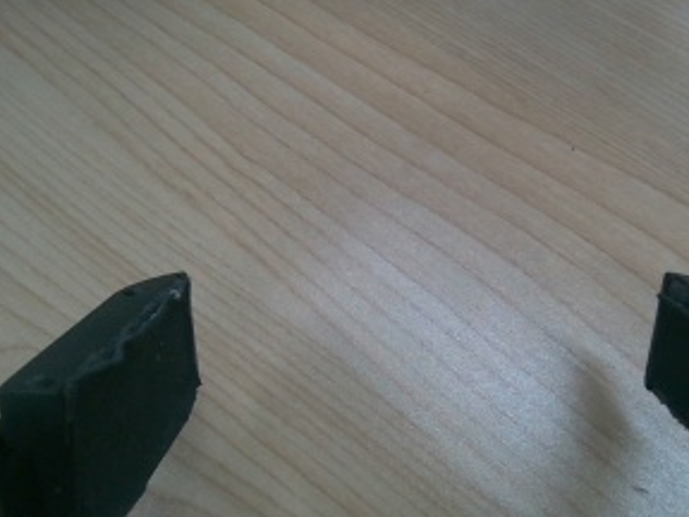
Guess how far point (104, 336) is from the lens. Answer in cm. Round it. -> roughly 7 cm
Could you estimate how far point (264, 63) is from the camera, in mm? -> roughly 160 mm
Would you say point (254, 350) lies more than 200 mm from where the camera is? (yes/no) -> no
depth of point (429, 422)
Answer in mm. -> roughly 108 mm
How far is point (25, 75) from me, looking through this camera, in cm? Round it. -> roughly 17 cm
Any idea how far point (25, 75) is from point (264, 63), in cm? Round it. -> roughly 8 cm
